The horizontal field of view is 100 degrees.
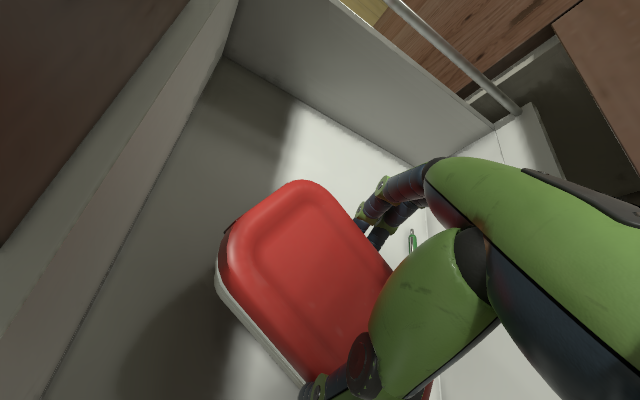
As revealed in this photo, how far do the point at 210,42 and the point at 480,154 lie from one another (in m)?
0.326

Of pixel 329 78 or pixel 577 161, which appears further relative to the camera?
pixel 577 161

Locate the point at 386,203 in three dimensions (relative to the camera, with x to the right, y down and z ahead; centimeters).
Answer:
(4.5, 0.2, 18.2)

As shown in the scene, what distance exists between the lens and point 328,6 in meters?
0.245

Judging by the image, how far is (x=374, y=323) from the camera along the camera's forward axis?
0.090m

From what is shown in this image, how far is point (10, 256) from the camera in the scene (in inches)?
3.06

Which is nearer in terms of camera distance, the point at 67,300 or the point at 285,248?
the point at 67,300

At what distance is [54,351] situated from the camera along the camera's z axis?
13.1 cm

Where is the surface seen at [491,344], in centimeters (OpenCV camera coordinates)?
(16.3, 13.7, 25.8)

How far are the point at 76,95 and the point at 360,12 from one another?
1.553 m

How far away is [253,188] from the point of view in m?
0.256

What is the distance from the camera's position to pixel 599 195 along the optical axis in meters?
0.063

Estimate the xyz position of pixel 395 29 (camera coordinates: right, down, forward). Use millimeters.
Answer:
(164, -371, 590)

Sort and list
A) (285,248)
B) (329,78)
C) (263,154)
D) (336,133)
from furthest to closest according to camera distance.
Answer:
(336,133), (329,78), (263,154), (285,248)

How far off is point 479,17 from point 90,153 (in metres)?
0.465

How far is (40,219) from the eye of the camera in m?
0.084

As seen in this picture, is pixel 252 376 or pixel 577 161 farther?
pixel 577 161

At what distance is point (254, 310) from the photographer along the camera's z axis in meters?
0.140

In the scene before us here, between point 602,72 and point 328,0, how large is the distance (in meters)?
0.233

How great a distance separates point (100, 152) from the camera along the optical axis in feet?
0.328

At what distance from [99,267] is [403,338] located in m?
0.162

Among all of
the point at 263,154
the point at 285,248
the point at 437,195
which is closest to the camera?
the point at 437,195

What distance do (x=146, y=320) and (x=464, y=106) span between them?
36.7 centimetres
